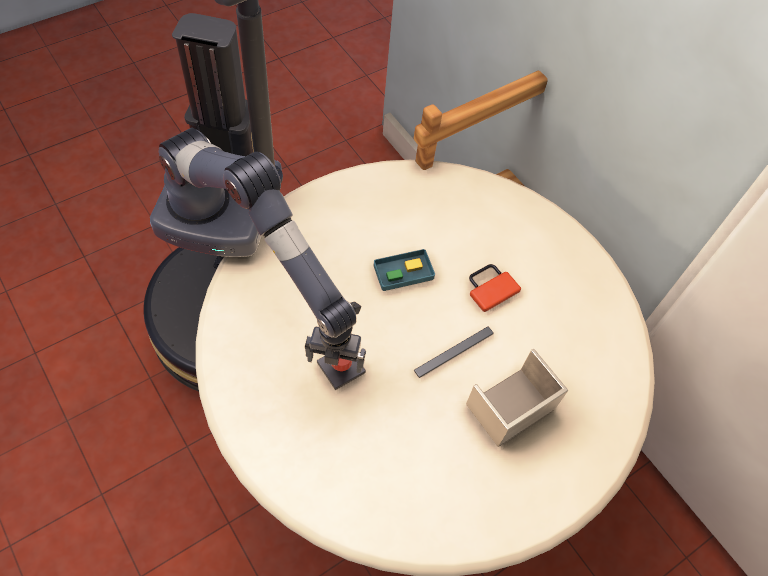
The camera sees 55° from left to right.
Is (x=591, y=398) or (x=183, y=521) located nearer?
(x=591, y=398)

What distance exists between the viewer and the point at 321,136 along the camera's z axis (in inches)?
127.68

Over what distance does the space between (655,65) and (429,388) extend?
987 mm

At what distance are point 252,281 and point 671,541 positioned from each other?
64.17 inches

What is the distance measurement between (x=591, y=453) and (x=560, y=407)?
0.132 m

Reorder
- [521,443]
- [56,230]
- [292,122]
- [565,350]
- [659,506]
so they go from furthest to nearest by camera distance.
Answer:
[292,122]
[56,230]
[659,506]
[565,350]
[521,443]

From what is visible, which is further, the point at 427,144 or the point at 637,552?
the point at 637,552

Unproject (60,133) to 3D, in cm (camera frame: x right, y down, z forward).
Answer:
(-139.4, -66.6, 315.2)

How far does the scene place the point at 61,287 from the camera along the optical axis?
2.764 meters

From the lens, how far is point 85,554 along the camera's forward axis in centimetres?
228.2

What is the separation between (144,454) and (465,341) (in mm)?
1236

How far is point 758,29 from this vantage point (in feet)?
5.100

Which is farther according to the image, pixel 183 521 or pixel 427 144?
pixel 183 521

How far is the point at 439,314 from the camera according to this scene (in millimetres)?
1937

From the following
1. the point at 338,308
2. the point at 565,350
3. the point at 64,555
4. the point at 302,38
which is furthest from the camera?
the point at 302,38

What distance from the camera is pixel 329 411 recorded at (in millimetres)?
1776

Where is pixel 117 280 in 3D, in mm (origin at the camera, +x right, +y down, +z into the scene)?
(-1018, -29, 2796)

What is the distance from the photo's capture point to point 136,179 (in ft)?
10.011

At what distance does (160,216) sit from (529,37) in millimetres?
1196

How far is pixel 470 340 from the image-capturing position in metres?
1.891

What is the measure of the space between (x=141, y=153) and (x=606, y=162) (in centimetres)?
196.2

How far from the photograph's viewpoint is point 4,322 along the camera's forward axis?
267.3cm

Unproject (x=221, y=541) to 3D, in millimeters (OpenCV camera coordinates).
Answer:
(-517, 807, 2329)
